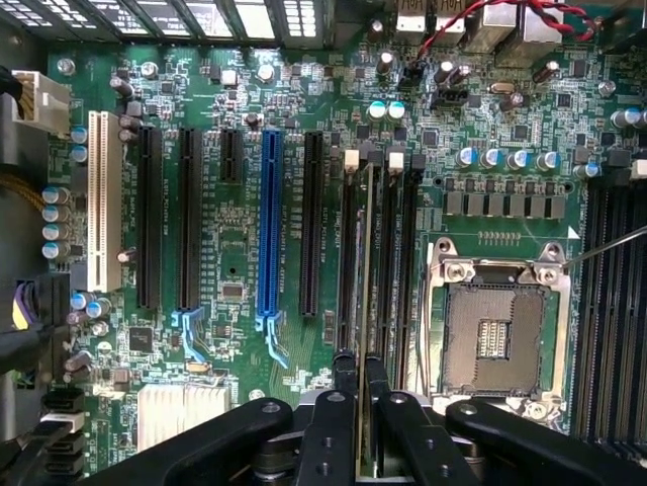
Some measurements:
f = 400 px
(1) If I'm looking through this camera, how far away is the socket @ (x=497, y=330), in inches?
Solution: Depth: 8.1 inches.
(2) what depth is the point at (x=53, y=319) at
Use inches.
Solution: About 7.6 inches.
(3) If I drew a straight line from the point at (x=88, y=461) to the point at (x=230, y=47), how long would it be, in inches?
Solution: Around 9.1 inches.
